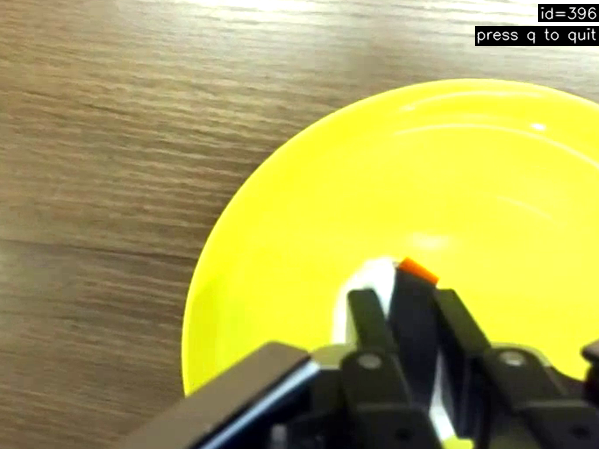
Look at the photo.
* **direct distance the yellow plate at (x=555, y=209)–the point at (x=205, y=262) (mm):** 119
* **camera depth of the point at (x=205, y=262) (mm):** 217
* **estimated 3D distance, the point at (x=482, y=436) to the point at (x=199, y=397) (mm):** 58
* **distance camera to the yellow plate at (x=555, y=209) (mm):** 215
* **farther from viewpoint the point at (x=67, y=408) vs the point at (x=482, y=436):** point at (x=67, y=408)
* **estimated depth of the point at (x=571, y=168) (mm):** 211
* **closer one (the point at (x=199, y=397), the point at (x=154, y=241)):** point at (x=199, y=397)
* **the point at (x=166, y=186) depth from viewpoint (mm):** 236
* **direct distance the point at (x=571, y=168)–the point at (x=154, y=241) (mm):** 147
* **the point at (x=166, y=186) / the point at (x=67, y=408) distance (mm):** 98
